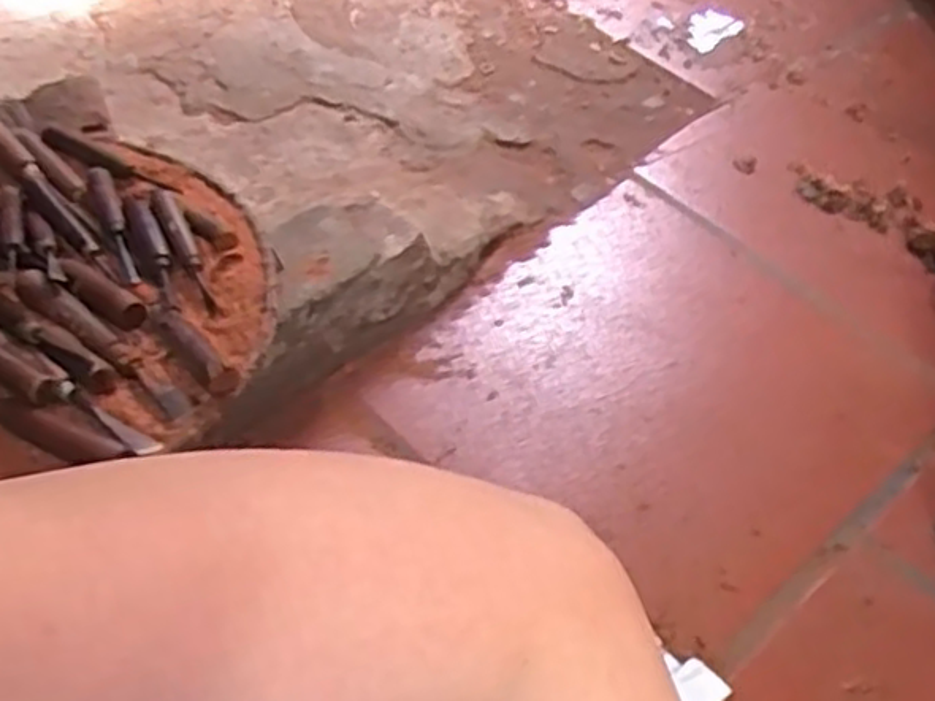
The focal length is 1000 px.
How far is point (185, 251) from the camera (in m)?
0.852
